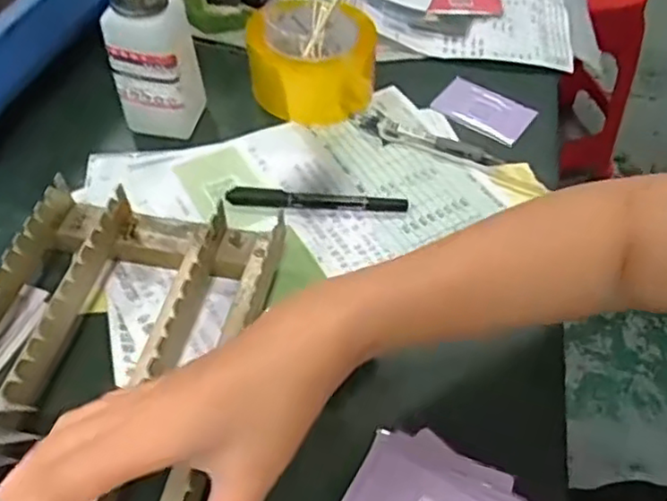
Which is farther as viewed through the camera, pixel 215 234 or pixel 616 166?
pixel 616 166

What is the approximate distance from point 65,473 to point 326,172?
0.320 metres

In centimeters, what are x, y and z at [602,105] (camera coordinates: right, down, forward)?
(61.9, -33.4, 144.5)

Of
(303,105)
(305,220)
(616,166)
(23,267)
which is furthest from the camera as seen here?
(616,166)

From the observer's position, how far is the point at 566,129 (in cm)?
152.4

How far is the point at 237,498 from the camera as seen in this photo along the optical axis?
0.276m

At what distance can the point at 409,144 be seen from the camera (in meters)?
0.546

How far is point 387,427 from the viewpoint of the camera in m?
0.390

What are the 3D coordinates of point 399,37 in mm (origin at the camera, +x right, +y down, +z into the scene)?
(65, -204, 628)

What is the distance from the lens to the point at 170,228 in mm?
472

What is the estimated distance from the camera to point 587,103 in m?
1.473

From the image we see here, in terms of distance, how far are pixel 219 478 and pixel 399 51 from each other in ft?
1.515

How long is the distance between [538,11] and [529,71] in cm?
10.0

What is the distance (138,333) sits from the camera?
434mm

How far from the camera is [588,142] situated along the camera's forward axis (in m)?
1.471

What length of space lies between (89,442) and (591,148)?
1441mm

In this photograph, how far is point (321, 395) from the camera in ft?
0.934

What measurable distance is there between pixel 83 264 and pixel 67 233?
0.193ft

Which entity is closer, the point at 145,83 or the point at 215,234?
the point at 215,234

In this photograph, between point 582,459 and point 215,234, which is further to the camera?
point 582,459

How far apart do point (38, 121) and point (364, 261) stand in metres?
0.278

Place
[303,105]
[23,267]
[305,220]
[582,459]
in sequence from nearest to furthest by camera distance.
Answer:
1. [23,267]
2. [305,220]
3. [303,105]
4. [582,459]

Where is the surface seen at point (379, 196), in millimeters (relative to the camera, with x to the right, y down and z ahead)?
(37, -42, 511)
